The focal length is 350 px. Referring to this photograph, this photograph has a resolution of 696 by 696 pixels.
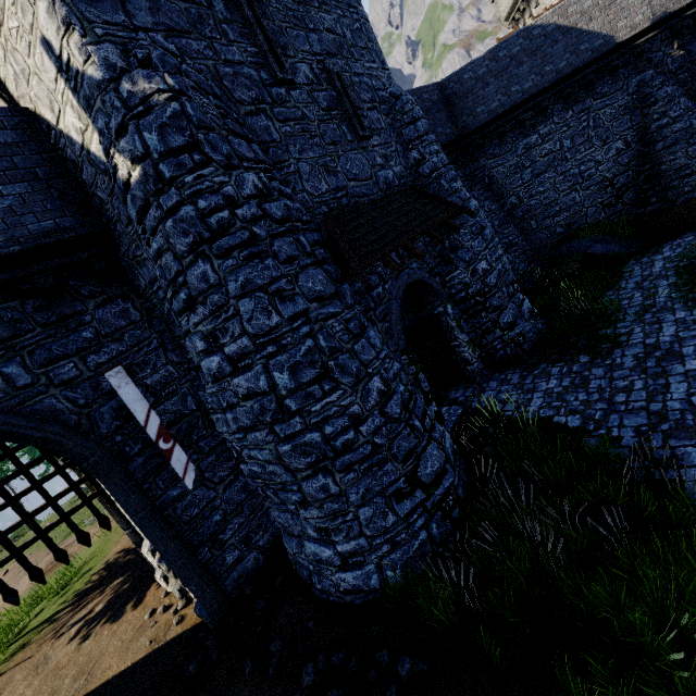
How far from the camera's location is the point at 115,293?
7.46 meters

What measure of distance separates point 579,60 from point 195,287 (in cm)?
1932

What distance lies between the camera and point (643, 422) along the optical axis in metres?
6.91

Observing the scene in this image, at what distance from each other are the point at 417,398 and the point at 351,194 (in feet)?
17.5

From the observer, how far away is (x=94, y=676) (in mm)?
8578

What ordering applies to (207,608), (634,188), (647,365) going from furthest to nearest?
1. (634,188)
2. (647,365)
3. (207,608)

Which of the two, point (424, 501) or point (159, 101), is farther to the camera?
point (424, 501)

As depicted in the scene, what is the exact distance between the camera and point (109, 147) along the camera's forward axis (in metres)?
5.79

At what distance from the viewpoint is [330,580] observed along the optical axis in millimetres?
6719

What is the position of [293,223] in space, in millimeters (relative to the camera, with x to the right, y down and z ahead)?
(-1022, -2317, 6477)

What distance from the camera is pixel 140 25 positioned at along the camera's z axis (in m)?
5.73

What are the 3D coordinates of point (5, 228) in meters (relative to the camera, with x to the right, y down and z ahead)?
(-6.10, -2.12, 6.20)

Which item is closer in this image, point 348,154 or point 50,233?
point 50,233

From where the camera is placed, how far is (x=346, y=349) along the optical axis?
20.1ft

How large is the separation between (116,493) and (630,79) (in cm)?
2412

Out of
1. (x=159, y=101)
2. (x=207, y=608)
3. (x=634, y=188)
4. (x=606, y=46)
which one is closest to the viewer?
(x=159, y=101)

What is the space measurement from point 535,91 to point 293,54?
13.0 m

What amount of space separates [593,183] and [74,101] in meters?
20.2

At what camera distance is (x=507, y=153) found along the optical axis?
1694 centimetres

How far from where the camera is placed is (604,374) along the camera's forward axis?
346 inches

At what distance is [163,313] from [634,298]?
1414cm

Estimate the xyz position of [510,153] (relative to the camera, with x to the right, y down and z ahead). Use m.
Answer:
(7.90, -9.43, 16.91)
